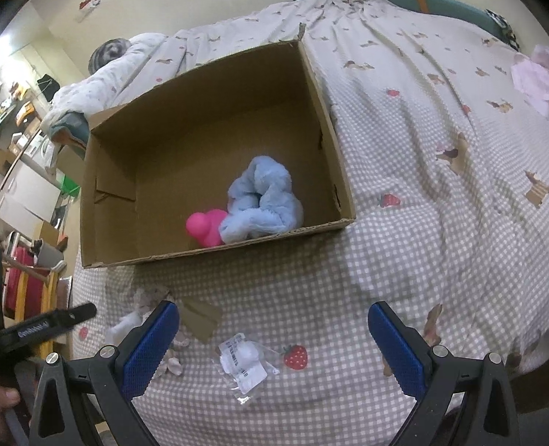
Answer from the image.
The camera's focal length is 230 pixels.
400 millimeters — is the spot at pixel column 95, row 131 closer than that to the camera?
Yes
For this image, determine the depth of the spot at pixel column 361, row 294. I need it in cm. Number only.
17.6
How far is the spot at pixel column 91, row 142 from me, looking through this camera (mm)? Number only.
217
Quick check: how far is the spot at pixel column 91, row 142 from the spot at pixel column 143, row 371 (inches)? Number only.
11.8
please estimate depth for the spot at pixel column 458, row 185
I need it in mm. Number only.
185
